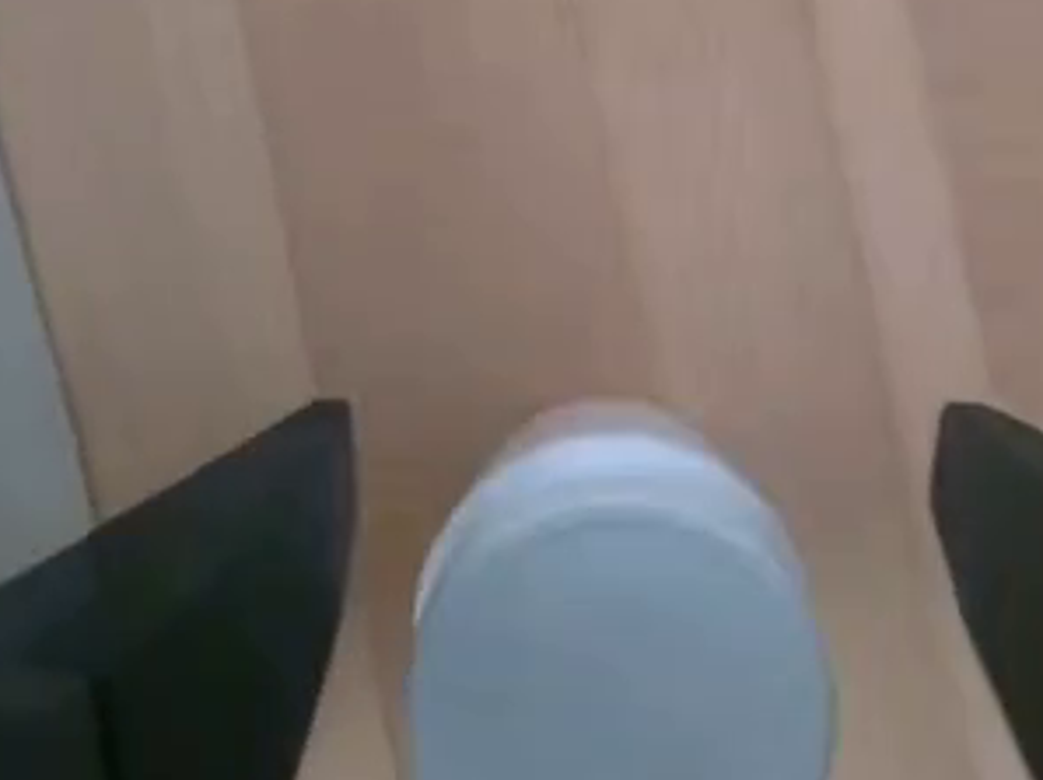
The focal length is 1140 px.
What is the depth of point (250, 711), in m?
0.084
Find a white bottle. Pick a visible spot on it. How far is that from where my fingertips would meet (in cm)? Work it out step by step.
Where the fingertips would meet: pixel (644, 487), depth ≈ 10.9 cm
White bottle: pixel (617, 666), depth ≈ 9.4 cm
Forward = object depth - fingertip depth = 9.4 - 10.9 = -1.5 cm
Right of the fingertips ≈ -0.4 cm
Down from the fingertips ≈ 1.2 cm
Distance = sqrt(forward^2 + right^2 + down^2) = sqrt((-1.5)^2 + (-0.4)^2 + 1.2^2) = 2.0 cm
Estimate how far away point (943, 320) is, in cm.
16.3
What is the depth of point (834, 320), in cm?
16.3
